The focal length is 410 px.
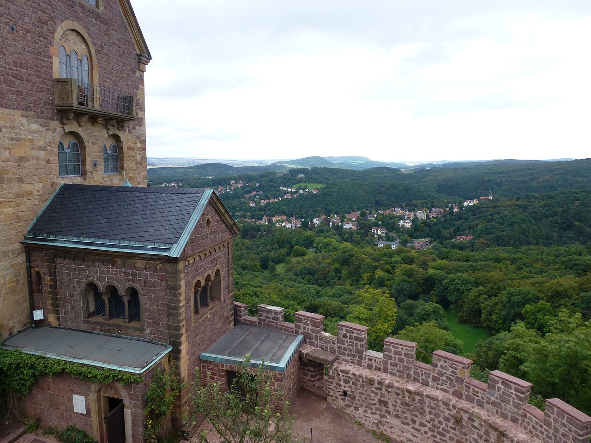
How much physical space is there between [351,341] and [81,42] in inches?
499

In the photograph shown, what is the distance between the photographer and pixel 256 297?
34125 millimetres

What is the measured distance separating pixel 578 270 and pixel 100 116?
52024 millimetres

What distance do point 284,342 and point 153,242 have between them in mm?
4973

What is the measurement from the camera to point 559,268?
48.2 m

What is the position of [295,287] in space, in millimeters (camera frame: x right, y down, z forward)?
(29, 8343, 51000)

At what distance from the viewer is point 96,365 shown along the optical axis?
941cm

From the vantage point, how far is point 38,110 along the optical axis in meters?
11.5

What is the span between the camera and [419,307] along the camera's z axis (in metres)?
46.2

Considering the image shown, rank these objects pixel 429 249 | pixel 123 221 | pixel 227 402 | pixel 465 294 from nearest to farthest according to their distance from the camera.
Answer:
pixel 227 402 < pixel 123 221 < pixel 465 294 < pixel 429 249

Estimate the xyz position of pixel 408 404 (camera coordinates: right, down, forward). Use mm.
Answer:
(2974, 4836, 10672)

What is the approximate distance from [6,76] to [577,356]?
20517mm

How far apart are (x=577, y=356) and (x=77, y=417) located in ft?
54.5

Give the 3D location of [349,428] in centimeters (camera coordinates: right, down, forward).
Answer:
(149, 576, 1123)

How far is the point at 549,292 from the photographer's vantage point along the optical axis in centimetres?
3772

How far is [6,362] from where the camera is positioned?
32.7 ft

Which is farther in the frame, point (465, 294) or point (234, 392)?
point (465, 294)

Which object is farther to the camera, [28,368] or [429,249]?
[429,249]

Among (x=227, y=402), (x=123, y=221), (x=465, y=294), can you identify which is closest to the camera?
(x=227, y=402)

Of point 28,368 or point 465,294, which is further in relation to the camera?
point 465,294

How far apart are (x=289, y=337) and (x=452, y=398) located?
4.82 meters

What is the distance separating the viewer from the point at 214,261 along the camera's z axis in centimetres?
1195

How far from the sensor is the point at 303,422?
11.2 m
